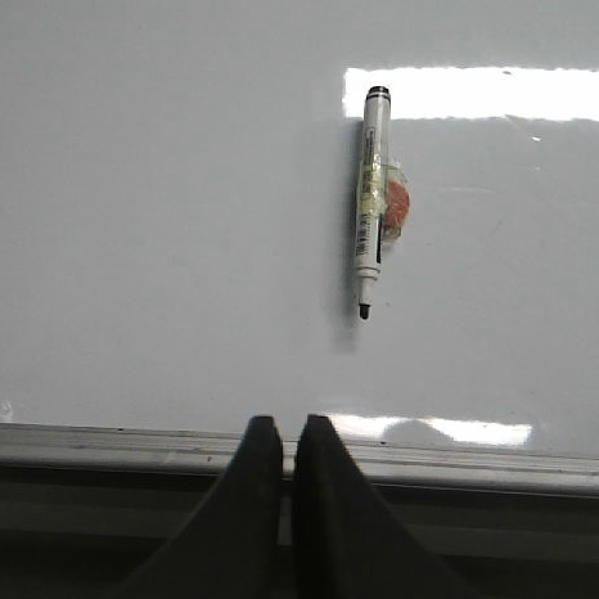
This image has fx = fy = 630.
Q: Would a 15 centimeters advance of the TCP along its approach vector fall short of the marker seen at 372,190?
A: yes
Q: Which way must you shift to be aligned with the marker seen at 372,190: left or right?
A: I'd say right.
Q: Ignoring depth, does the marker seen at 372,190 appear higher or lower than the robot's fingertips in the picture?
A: The marker seen at 372,190 is higher in the picture.
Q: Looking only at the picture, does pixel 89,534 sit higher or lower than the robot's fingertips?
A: In the picture, pixel 89,534 appears lower than the robot's fingertips.
